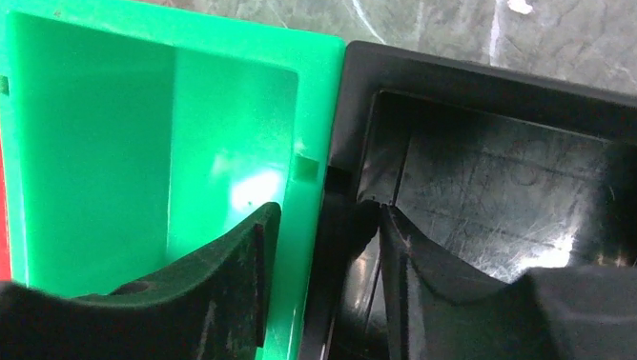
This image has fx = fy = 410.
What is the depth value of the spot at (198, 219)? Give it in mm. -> Depth: 223 mm.
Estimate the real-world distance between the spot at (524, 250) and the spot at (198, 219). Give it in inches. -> Roughly 6.3 in in a straight line.
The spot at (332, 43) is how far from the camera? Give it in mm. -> It's about 107 mm away.
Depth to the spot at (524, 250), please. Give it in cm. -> The spot at (524, 250) sits about 17.2 cm away.
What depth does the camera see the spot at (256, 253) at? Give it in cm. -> Around 11.6 cm.
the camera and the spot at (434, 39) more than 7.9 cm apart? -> yes
